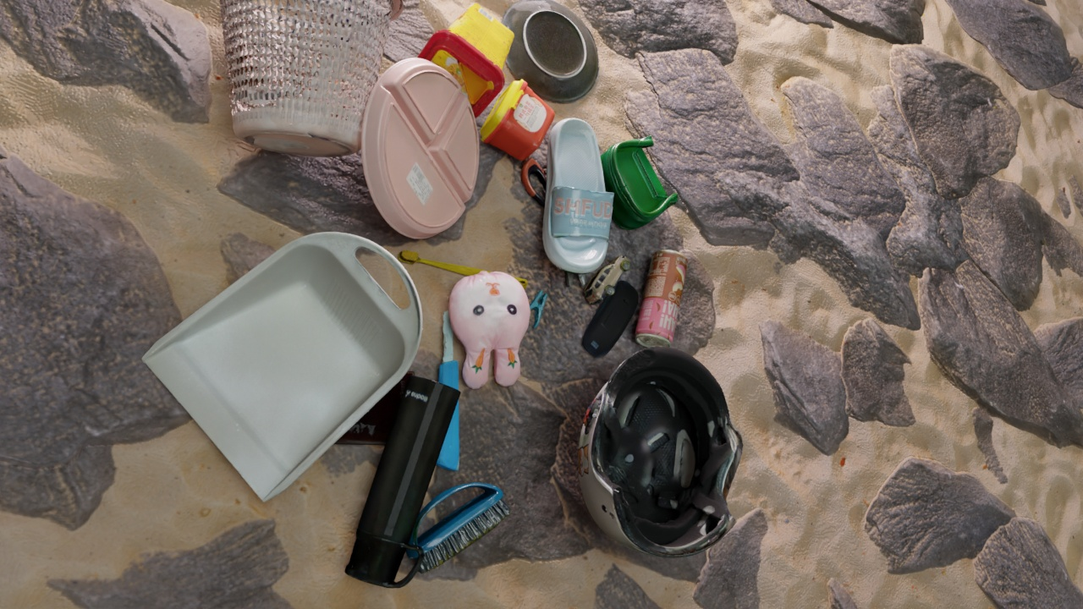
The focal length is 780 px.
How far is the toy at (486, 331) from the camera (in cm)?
105.4
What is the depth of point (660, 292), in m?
1.159
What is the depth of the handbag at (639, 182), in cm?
120.7
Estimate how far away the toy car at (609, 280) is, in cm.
116.0
